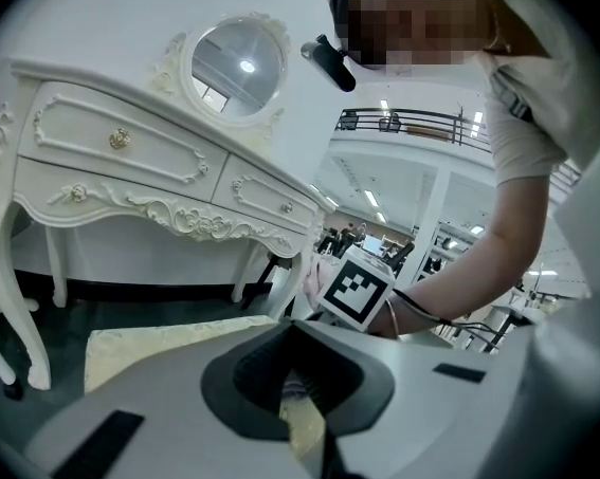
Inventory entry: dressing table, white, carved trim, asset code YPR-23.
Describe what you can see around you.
A white dressing table with carved trim and a mirror above it stands on the left, with a pale patterned cushion-like surface below it. On the right, a person reaches forward with a black-and-white marker cube near their hand. Behind them is a bright, large indoor space with ceiling lights and a railed upper level.
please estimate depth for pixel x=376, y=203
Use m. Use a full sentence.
Looking through the camera, pixel x=376, y=203 is about 4.87 m away.
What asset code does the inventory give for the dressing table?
The inventory gives the asset code YPR-23.
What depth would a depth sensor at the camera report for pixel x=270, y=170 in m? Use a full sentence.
From where the picture was taken, pixel x=270, y=170 is about 0.38 m away.
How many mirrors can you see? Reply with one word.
One
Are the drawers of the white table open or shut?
The drawers are shut.
